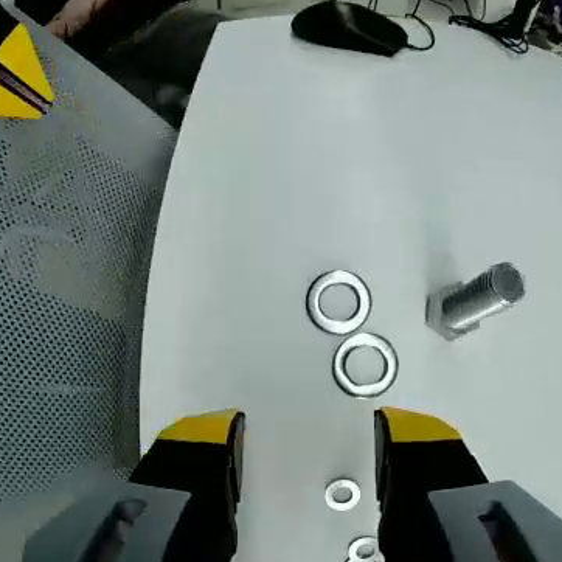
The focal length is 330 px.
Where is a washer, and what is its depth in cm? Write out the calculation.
Location: (334, 277)
Opposite edges: (339, 270), (339, 334)
Apparent span = 334 - 270 = 64 px
Actual span ≈ 3.6 cm
Distance = focal length · actual span / apparent span = 330 · 3.6 / 64 = 18.6 cm
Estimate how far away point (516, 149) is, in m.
0.209
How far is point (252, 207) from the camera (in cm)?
20.6
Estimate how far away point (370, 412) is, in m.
0.162
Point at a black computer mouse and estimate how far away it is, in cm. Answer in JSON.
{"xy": [348, 27], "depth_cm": 23.4}
